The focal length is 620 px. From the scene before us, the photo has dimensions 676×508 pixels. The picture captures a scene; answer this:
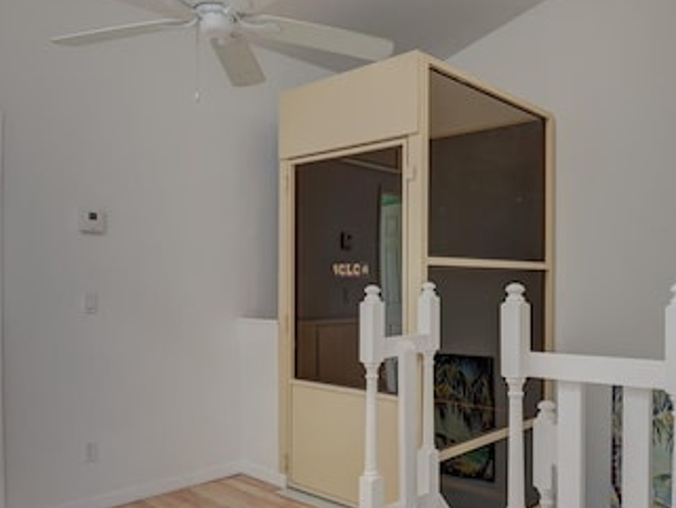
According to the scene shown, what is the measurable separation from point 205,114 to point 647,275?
112 inches

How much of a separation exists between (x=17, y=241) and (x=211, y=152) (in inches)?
48.0

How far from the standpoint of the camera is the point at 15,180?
3330 mm

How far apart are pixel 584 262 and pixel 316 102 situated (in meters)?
1.89

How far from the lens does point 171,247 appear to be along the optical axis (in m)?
3.86

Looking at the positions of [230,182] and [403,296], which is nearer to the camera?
[403,296]

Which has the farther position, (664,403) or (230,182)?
(230,182)

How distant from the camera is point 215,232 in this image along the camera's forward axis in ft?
13.3

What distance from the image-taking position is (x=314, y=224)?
3.69 metres

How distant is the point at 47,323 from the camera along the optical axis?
3.39 m

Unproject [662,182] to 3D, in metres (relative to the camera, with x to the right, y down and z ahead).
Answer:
(1.88, -0.41, 3.41)

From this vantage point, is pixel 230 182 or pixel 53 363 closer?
pixel 53 363

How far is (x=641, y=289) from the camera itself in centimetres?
346

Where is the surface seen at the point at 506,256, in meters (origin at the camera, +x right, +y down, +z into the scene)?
(1.01, 0.01, 3.60)

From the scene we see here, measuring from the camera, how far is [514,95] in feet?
12.8

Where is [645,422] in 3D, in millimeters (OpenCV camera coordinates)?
(989, 541, 1871)

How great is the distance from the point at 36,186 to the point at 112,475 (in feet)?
5.22

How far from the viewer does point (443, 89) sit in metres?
3.26

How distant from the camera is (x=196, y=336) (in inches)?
155

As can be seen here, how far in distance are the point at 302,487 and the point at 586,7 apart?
3376mm

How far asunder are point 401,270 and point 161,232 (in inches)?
58.4
